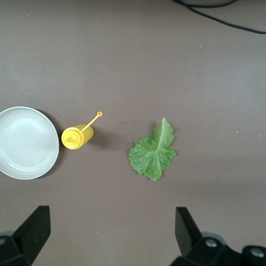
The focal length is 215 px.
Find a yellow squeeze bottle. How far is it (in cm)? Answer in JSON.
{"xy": [77, 136], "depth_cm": 43.6}
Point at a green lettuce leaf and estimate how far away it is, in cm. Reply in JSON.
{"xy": [153, 152], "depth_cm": 57.3}
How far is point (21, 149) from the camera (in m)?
0.590
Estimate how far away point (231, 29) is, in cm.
55.4
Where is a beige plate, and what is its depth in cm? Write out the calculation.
Position in the image: (22, 142)
Endpoints: (22, 106), (22, 179)
Size in the image = 179 - 106 = 73 px
True size ~ 20.0 cm
Depth = focal length * true size / size in the image = 215 * 20.0 / 73 = 58.9 cm
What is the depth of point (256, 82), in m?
0.568
